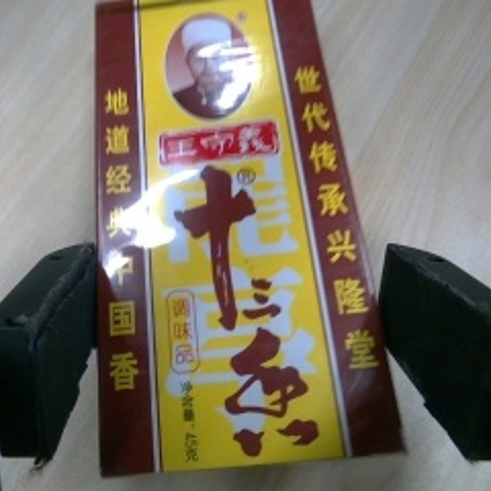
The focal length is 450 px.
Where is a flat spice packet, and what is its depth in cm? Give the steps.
Location: (238, 254)
Edges: (96, 238), (358, 231)
Size in the image = sqrt((358 - 96)**2 + (238 - 231)**2) = 262 px
Physical size ~ 5.5 cm
Distance = focal length * physical size / size in the image = 450 * 5.5 / 262 = 9.4 cm
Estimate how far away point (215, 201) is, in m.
0.099
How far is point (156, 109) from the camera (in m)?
0.108
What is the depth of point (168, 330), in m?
0.090
